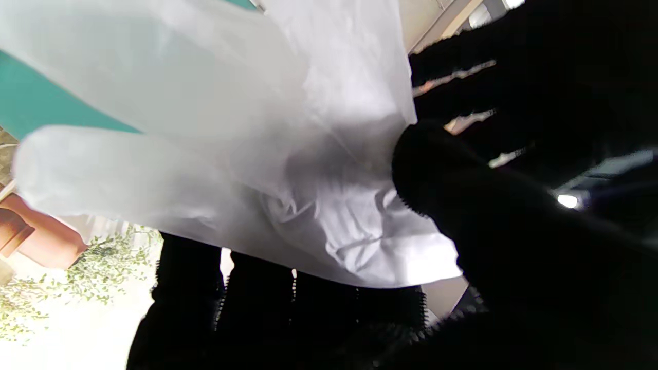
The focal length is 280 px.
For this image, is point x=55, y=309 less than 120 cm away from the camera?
Yes.

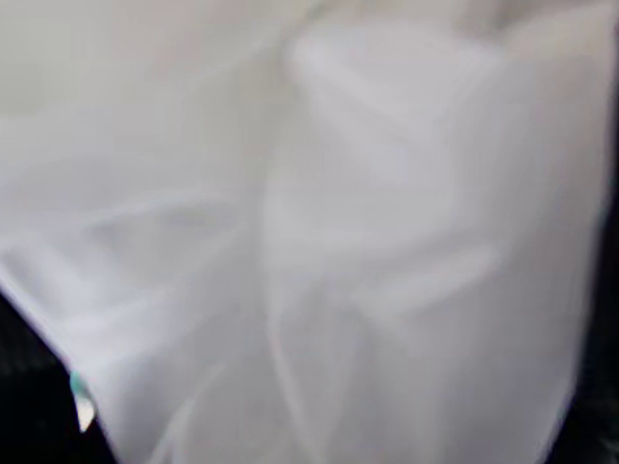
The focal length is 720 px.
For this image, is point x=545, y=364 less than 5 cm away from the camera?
No.

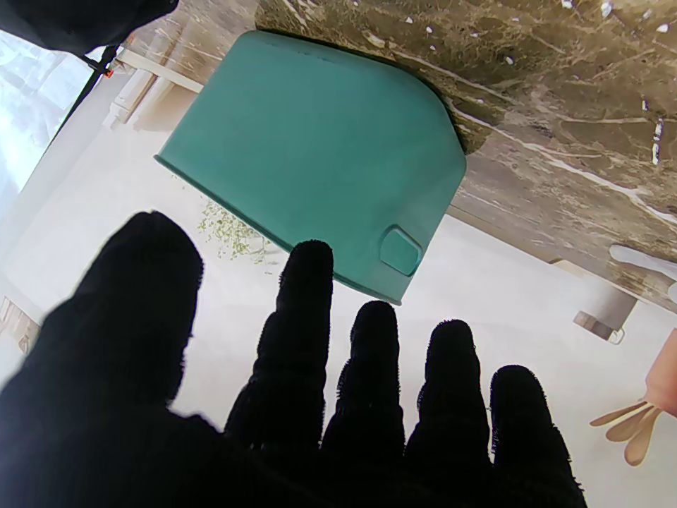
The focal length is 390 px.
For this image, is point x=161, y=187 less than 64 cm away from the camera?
No.

